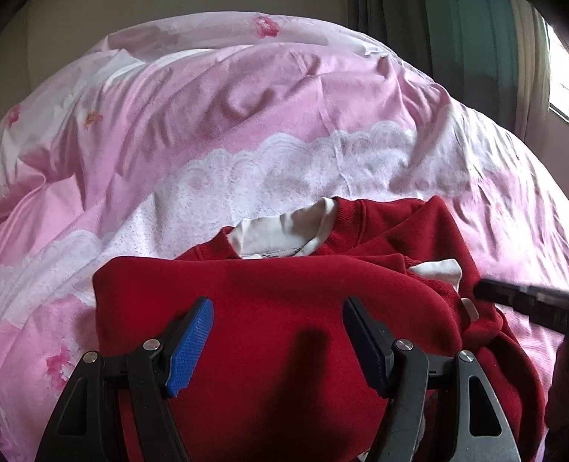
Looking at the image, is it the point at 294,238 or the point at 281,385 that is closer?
the point at 281,385

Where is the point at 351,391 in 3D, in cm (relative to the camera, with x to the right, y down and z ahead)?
(3.5, 8.1, 9.4)

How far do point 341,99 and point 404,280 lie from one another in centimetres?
25.6

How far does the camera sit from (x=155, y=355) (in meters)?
0.06

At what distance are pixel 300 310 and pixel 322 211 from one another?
0.11 metres

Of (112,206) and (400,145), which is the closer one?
(112,206)

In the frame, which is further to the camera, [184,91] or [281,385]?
[184,91]

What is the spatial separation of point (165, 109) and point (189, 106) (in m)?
0.04

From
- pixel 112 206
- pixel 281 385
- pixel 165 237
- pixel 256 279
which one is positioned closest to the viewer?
pixel 281 385

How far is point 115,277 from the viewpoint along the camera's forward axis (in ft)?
0.39

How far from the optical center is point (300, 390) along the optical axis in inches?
3.75

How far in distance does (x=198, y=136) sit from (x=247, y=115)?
71mm

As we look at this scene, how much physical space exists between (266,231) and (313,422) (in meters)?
0.16

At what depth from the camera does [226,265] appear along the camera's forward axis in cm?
13.6

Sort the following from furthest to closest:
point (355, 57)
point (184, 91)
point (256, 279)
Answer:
point (355, 57), point (184, 91), point (256, 279)

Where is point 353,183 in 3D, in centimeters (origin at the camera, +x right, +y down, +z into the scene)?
(8.1, -5.6, 25.9)

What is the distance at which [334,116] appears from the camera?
270 mm

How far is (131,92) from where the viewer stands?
0.819ft

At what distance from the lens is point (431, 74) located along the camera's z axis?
1.10 meters

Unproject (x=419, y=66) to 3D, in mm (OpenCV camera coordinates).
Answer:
(998, -1223, 1153)

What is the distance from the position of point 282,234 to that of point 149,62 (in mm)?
380

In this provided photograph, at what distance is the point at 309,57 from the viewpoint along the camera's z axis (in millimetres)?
291

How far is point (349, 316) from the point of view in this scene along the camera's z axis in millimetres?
100
